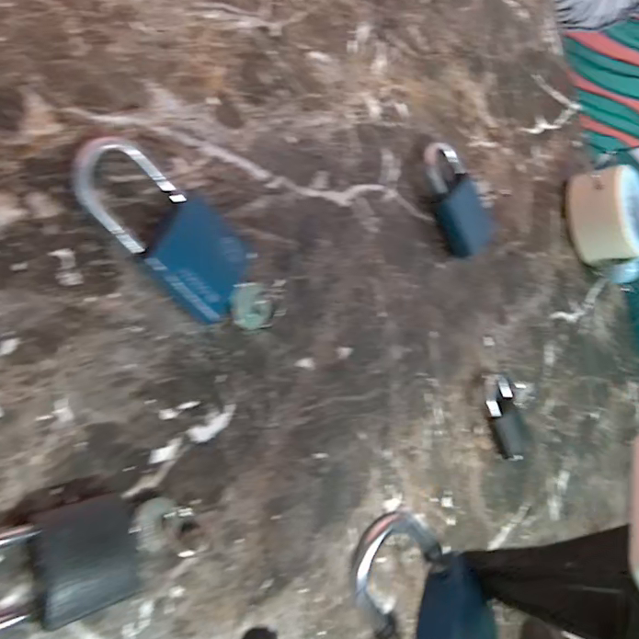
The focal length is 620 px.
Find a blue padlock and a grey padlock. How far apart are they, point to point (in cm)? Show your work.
Blue padlock: at (195, 258), depth ≈ 23.5 cm
Grey padlock: at (78, 538), depth ≈ 18.7 cm
Difference in the image plane ≈ 8.4 cm
Depth difference = 23.5 - 18.7 = 4.8 cm
Straight-line distance = √(difference in the image plane² + depth difference²) = √(8.4² + 4.8²) = 9.7 cm
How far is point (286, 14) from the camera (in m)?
0.32
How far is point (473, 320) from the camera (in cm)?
42.0
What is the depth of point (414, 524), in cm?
31.9
